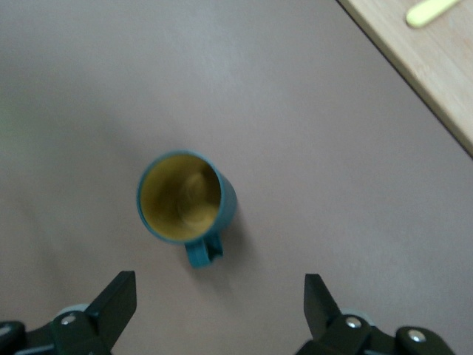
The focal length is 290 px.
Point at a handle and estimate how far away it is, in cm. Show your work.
Location: (202, 251)
Endpoints: (201, 239), (209, 263)
Apparent size = √((209 - 201)² + (263 - 239)²) = 25 px
Real size ≈ 2.3 cm
Distance = focal length · real size / apparent size = 290 · 2.3 / 25 = 26.7 cm
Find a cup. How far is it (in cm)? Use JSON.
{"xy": [186, 200], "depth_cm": 35.1}
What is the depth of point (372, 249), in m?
0.314
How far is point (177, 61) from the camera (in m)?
0.379
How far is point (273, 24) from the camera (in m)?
0.367
